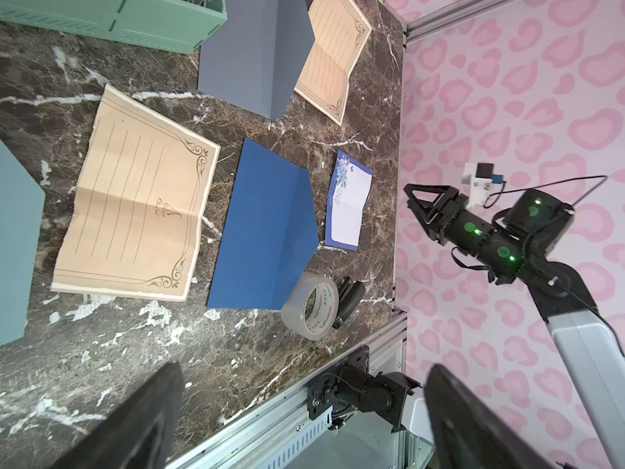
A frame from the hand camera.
### Find the gripper displacement, left-right and up-down in the camera view, that aligns it with the green file organizer at column 167, row 19. In centimeters, please.
12.1 centimetres to the left; 13.0 centimetres up.

### I need to know whether the paper at column 129, row 250 is less than 20 centimetres from the hand's fingertips.
No.

### how much further does the gripper need to advance to be level with the green file organizer at column 167, row 19
In centimeters, please.
23.2 centimetres.

